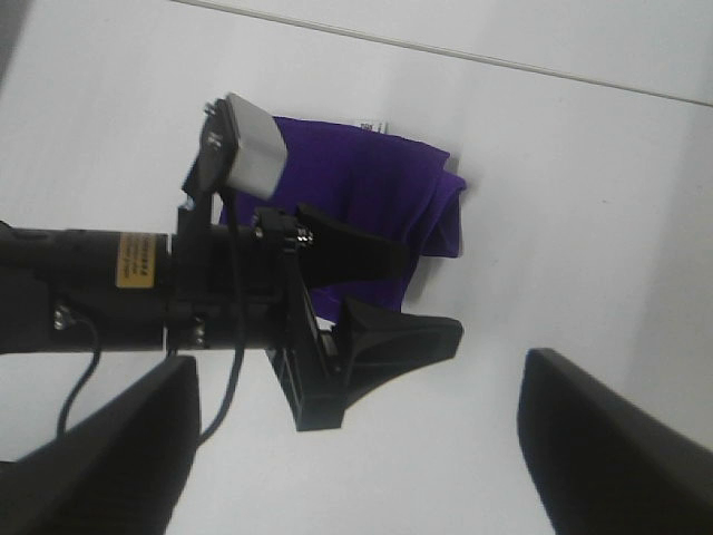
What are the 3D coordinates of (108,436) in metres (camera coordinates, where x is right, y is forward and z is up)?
(-0.037, 0.084, -0.028)

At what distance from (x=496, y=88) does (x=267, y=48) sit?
0.190 m

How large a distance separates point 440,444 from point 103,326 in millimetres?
253

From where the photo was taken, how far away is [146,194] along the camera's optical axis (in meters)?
0.463

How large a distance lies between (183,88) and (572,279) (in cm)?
34.6

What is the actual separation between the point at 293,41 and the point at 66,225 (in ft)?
0.801

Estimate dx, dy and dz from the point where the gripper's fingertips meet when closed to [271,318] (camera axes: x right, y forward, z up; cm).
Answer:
(-3.8, 12.5, 0.0)

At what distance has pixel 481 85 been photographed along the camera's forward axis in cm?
42.8

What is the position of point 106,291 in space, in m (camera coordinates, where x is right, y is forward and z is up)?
(-0.100, 0.224, -0.017)

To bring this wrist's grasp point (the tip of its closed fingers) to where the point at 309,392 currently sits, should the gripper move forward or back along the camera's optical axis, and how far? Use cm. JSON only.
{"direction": "forward", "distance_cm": 9.7}

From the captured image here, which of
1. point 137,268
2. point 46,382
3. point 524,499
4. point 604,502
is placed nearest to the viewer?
point 604,502

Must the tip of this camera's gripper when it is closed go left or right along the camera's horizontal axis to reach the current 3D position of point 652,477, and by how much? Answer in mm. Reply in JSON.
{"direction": "right", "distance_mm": 38}

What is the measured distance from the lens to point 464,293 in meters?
0.405

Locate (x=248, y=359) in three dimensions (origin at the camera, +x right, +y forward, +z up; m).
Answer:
(-0.082, 0.425, -0.085)

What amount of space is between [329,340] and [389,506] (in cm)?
20.8

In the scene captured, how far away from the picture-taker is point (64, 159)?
0.482 metres

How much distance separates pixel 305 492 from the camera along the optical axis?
0.402m

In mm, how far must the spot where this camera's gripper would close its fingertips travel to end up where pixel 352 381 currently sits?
113

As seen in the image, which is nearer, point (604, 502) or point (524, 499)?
point (604, 502)

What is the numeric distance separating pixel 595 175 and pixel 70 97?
0.437 metres

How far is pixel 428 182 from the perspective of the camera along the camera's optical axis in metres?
0.387

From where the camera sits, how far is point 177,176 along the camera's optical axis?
18.14 inches

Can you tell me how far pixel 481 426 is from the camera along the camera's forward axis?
388 mm

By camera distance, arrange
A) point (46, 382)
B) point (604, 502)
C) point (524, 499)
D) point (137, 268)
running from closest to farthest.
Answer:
point (604, 502) → point (137, 268) → point (524, 499) → point (46, 382)

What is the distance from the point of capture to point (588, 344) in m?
0.384
